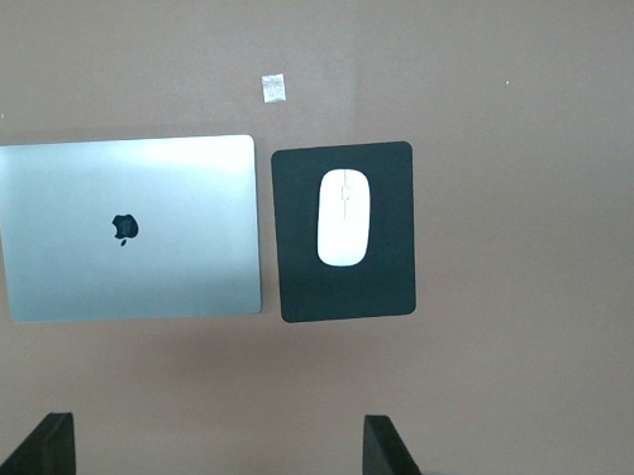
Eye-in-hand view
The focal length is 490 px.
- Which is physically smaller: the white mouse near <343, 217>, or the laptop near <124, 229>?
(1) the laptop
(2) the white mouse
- (2) the white mouse
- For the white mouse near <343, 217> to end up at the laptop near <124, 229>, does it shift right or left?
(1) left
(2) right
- (1) left
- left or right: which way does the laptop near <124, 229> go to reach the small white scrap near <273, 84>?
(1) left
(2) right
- (2) right
